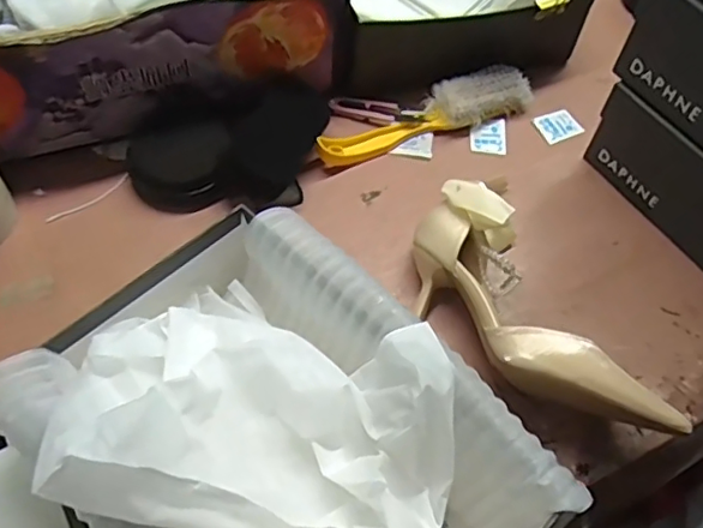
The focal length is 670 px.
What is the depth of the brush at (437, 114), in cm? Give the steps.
Edges: (316, 149), (529, 82)
True size parallel to the image plane: about 22.0 cm
Size in the image = sqrt((529 - 316)^2 + (149 - 82)^2) = 223 px
Depth = focal length * true size / size in the image = 670 * 22.0 / 223 = 66.1 cm
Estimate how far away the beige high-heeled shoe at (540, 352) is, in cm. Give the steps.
Edges: (454, 180), (664, 433)
True size parallel to the image plane: about 25.3 cm
Size in the image = sqrt((664 - 454)^2 + (433 - 180)^2) = 329 px
Depth = focal length * true size / size in the image = 670 * 25.3 / 329 = 51.5 cm
